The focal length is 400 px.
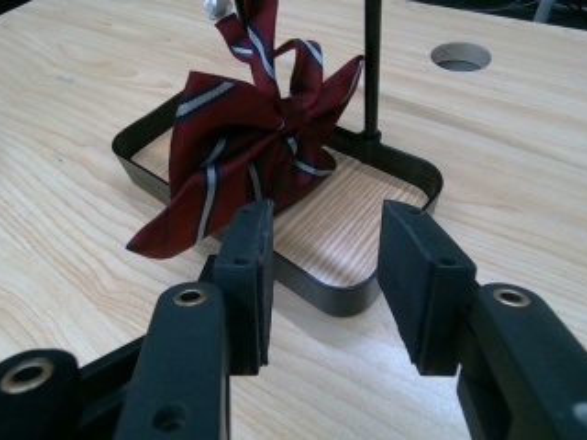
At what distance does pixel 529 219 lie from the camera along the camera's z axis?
22.8cm

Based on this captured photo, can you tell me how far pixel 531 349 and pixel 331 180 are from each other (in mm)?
197

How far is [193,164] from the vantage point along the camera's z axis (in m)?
0.165

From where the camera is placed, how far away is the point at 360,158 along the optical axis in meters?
0.254

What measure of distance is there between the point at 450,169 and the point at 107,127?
270mm

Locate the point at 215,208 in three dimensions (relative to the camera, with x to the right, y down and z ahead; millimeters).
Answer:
(-35, -5, 180)

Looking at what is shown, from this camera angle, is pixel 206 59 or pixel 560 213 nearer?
pixel 560 213

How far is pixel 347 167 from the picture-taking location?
25.4 cm

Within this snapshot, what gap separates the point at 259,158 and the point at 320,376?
106mm

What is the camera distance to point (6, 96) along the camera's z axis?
15.01 inches

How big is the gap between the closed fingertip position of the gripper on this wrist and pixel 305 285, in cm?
8.4

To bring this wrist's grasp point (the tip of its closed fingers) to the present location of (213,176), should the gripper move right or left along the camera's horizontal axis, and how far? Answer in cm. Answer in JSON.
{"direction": "left", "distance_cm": 4.2}

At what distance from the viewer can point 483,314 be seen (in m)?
0.068

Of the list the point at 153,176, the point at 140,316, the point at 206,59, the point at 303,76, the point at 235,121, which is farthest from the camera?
the point at 206,59

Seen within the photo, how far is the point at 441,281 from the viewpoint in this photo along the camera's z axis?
0.244ft

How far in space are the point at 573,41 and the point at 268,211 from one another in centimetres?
37.5

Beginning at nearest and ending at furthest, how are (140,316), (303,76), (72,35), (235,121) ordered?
(235,121) → (303,76) → (140,316) → (72,35)

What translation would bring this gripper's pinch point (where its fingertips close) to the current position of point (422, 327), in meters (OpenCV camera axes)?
(0.017, 0.015, -0.033)

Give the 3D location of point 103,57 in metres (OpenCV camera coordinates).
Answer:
(-0.196, -0.168, 0.409)

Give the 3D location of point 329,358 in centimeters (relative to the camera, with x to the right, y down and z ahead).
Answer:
(1.7, 6.6, 19.0)

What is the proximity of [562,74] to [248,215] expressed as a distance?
1.083 ft

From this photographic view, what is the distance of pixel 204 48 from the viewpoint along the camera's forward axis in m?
0.400

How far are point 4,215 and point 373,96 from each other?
0.852 feet

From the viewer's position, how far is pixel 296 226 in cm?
23.0

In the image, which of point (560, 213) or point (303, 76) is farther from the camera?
point (560, 213)

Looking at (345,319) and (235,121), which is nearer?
(235,121)

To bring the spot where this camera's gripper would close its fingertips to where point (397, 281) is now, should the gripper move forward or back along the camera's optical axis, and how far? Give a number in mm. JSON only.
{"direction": "back", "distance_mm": 20}
